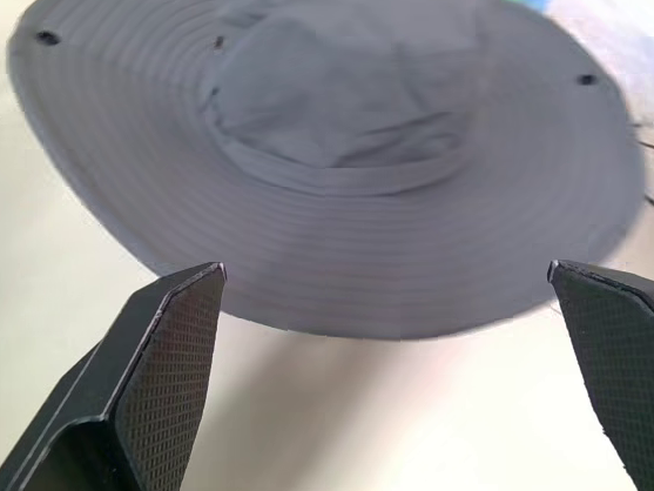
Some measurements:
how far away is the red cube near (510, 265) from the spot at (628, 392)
can't see any red cube

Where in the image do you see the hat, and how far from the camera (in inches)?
(337, 149), 6.7 inches

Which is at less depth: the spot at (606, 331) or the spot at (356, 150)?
the spot at (606, 331)

